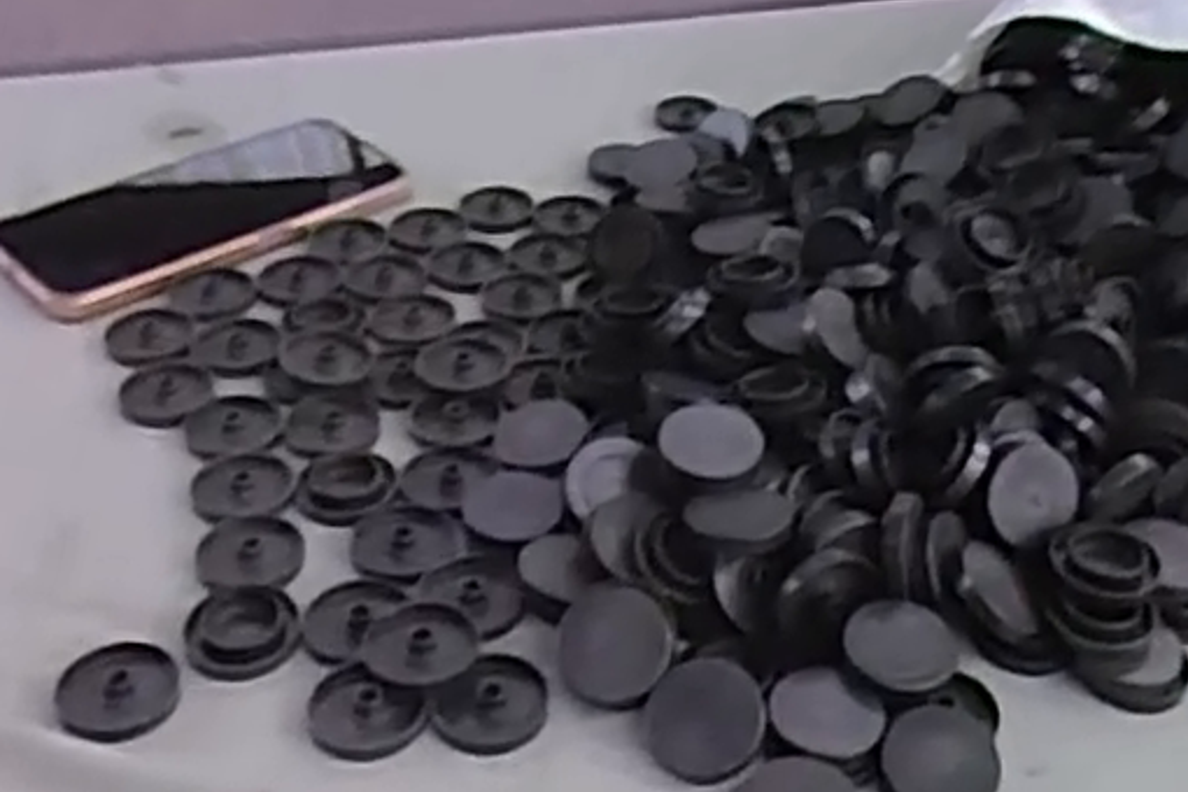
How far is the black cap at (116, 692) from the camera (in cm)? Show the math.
Opposite edges: (54, 692), (179, 692)
Real size ≈ 3.6 cm
Size in the image = 179 − 54 = 125 px
Focal length ≈ 1530 px
Distance from the camera = focal length × real size / size in the image = 1530 × 3.6 / 125 = 44.1 cm
